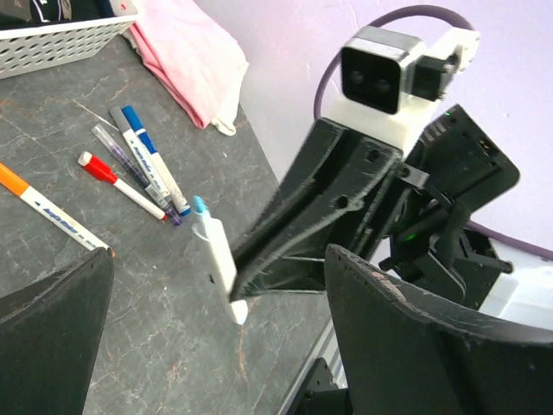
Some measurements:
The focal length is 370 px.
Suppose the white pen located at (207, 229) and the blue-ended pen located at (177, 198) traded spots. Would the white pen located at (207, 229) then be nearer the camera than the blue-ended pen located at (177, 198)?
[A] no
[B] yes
A
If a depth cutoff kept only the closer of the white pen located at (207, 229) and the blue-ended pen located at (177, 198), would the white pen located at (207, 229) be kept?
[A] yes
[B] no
A
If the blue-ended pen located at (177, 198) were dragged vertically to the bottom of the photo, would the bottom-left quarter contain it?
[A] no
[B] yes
B
